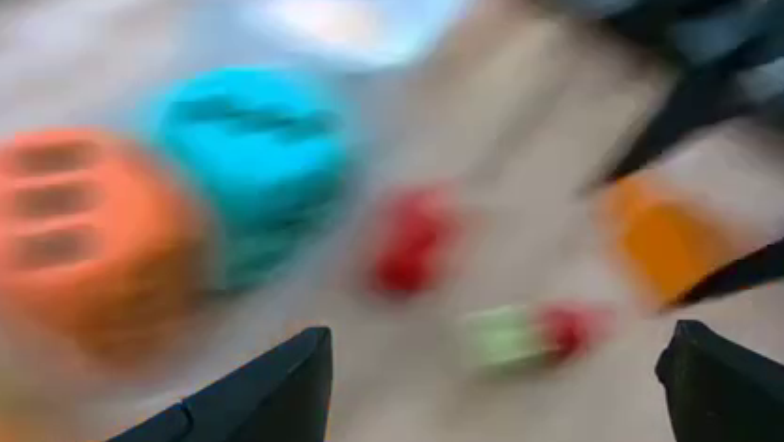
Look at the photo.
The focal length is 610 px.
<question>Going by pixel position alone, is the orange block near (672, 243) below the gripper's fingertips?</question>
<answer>no</answer>
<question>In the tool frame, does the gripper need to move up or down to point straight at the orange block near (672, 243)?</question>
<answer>down</answer>
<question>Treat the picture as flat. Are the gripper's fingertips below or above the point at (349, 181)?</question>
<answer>below</answer>
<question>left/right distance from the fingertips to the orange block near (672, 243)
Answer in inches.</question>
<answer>right by 3.3 in</answer>
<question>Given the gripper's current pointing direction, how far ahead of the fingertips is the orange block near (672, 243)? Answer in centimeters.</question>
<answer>about 13.5 cm</answer>
